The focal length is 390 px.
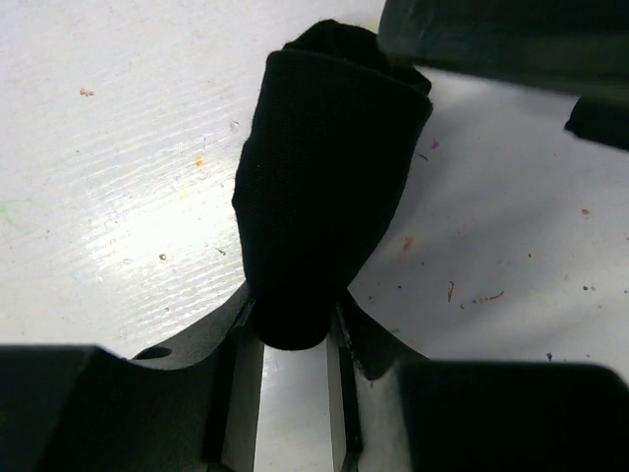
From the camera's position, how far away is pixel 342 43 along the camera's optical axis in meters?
0.125

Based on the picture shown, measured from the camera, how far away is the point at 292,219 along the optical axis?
0.352 feet

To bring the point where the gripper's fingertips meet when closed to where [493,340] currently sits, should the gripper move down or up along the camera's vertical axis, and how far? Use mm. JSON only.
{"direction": "down", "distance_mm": 26}

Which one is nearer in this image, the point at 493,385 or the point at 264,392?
the point at 493,385

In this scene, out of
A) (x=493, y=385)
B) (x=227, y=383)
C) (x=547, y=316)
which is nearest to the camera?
(x=493, y=385)

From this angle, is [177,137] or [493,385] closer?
[493,385]

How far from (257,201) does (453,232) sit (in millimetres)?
89

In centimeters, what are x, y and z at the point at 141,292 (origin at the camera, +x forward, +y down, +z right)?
(16.8, 2.4, -7.5)

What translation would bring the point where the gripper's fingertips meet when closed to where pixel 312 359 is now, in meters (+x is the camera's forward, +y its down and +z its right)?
(0.017, 0.035, 0.005)

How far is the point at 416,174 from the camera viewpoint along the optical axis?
15.7cm

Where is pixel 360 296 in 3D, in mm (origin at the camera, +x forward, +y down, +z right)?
(163, 25, 20)

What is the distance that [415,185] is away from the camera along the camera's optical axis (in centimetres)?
15.8

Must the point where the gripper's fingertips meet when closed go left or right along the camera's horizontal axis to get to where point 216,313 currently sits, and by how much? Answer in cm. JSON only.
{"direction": "left", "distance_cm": 2.0}

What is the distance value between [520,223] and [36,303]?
0.212 m

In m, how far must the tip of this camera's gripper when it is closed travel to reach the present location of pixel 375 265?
0.035

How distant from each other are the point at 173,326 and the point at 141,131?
85mm

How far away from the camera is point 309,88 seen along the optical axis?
0.100m

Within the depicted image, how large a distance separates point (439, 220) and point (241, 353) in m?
0.104

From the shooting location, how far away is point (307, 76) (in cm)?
10.0

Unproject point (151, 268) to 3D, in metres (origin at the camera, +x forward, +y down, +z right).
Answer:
(0.166, 0.013, -0.070)

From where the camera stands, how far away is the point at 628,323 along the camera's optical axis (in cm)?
15.9

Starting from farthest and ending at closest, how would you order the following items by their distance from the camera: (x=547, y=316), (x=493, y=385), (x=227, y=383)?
1. (x=547, y=316)
2. (x=227, y=383)
3. (x=493, y=385)

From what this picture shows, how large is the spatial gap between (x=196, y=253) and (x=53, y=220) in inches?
2.56

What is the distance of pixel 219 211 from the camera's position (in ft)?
0.533

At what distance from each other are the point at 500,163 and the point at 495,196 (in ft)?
0.043

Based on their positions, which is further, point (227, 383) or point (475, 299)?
point (475, 299)

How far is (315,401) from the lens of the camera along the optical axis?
0.168 meters
